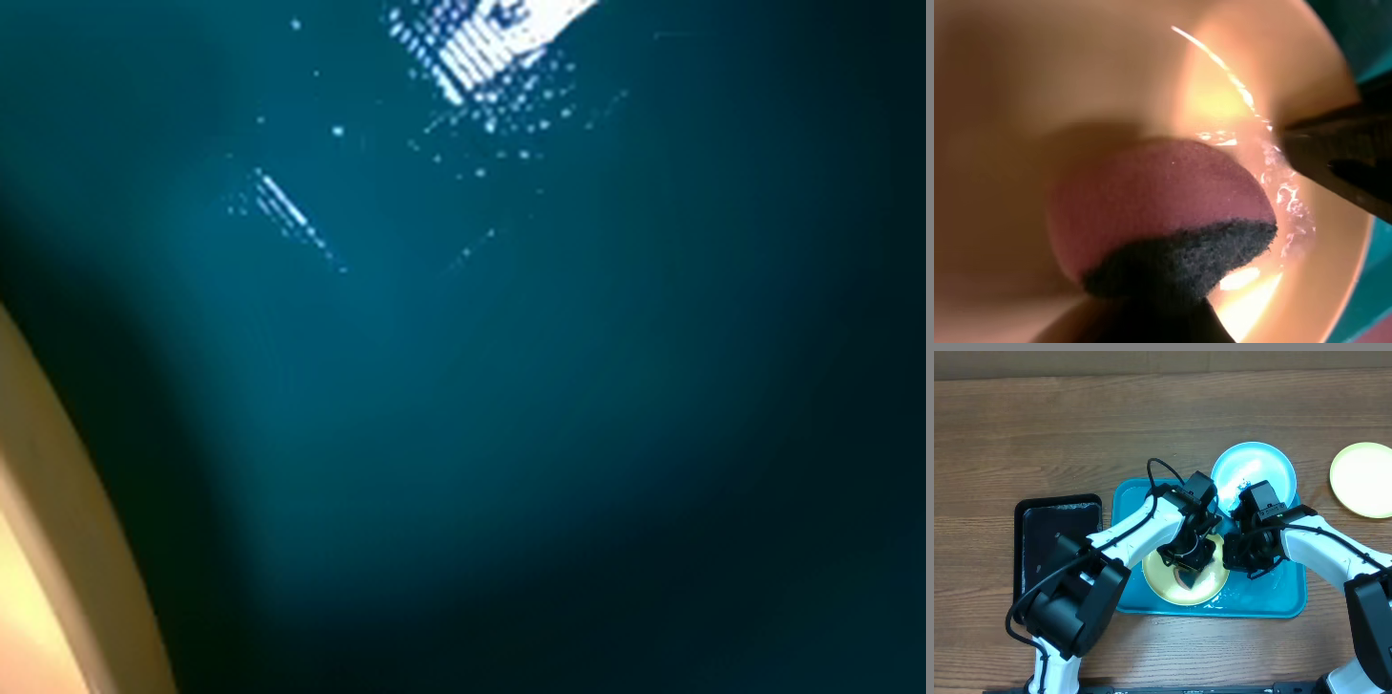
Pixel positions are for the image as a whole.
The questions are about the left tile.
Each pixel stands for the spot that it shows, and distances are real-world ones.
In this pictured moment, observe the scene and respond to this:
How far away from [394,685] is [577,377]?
2.7 cm

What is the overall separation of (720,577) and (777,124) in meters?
0.03

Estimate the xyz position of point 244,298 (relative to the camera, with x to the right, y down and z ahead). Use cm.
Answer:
(-1.4, -0.3, 7.7)

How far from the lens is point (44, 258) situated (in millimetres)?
78

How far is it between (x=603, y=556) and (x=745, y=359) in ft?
0.05

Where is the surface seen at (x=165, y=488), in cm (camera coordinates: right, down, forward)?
(-2.1, 1.0, 8.2)

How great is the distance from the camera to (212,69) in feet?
0.23

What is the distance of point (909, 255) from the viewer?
0.07 meters

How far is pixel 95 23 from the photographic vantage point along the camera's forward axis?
7.2 cm

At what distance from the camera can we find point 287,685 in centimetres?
8.6

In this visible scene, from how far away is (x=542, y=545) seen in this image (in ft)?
0.26

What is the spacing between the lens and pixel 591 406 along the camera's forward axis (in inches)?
2.94

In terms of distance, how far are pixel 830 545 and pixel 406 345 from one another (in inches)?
1.10

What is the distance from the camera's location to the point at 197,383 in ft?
0.26
